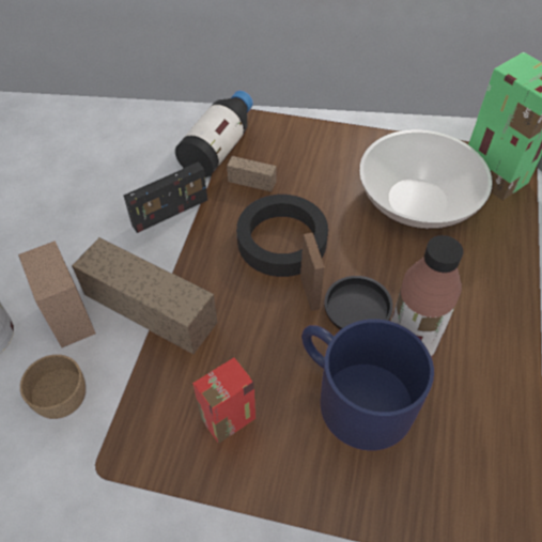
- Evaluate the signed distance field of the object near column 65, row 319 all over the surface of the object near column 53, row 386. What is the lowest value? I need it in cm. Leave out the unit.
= 2.3
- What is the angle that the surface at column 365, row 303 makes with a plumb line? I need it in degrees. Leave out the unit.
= 90
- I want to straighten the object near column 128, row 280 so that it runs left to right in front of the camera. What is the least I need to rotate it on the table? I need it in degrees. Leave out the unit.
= 30
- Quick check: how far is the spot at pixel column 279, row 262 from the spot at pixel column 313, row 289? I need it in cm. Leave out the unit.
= 6.2
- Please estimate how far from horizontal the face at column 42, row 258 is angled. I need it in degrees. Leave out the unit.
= 0
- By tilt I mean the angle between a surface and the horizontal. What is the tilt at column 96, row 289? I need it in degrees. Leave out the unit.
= 90
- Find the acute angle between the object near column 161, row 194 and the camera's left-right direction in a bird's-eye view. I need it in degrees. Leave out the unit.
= 33
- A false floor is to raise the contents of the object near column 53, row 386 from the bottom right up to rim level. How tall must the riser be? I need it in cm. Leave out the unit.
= 2.4
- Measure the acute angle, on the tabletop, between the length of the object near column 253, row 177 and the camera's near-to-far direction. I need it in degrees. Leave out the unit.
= 72
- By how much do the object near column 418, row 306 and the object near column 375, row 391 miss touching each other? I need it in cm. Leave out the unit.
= 1.1
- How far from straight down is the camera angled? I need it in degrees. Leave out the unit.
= 37
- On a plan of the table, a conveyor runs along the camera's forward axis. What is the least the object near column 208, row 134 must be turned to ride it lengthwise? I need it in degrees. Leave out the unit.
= 27
